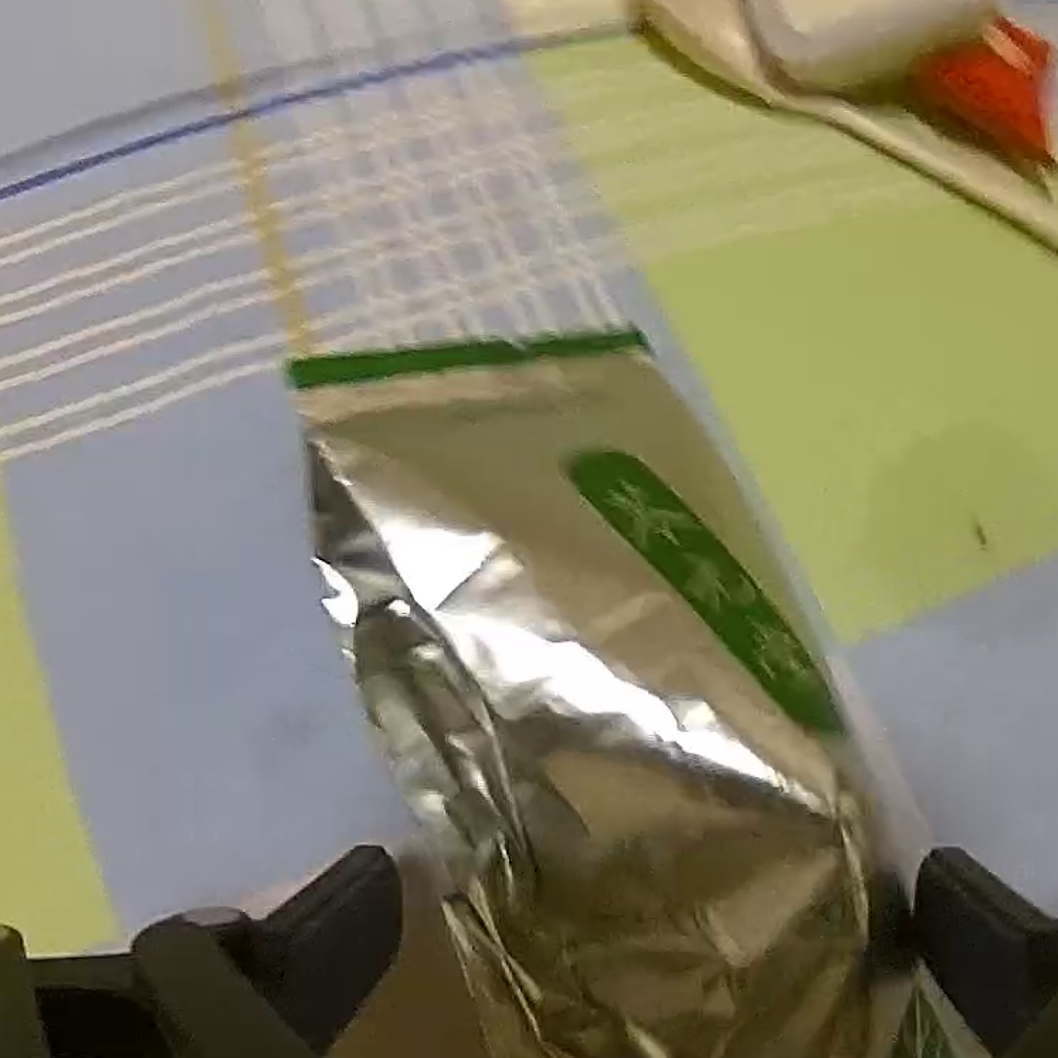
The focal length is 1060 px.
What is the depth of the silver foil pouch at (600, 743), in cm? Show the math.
True span ~ 5.8 cm
Endpoints: (414, 809), (822, 665)
Span in pixels = sqrt((822 - 414)**2 + (809 - 665)**2) = 433 px
Distance = focal length * true span / span in pixels = 1060 * 5.8 / 433 = 14.2 cm
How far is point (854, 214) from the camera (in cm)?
25.2
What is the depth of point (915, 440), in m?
0.23
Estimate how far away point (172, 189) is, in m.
0.21
